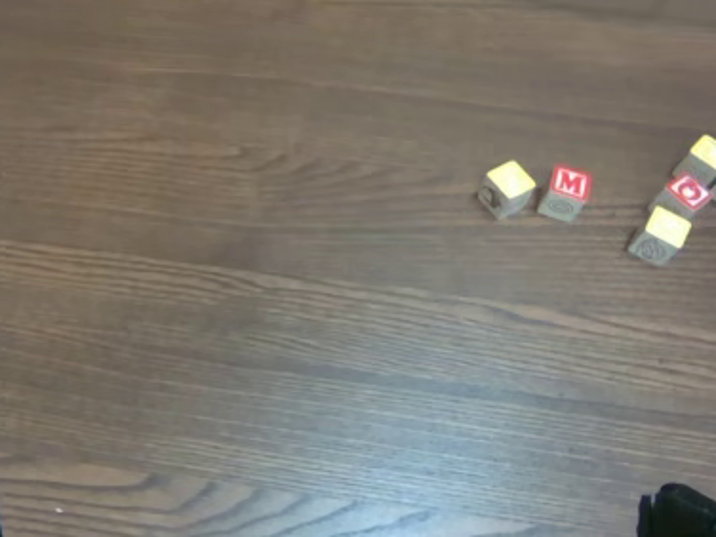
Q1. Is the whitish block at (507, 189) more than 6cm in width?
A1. No

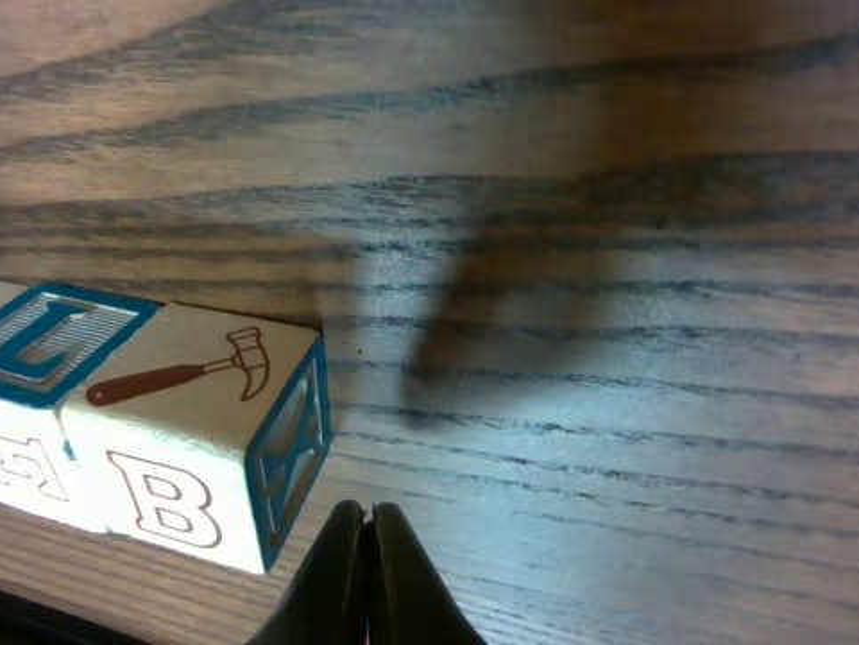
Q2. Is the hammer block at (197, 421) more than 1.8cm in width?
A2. Yes

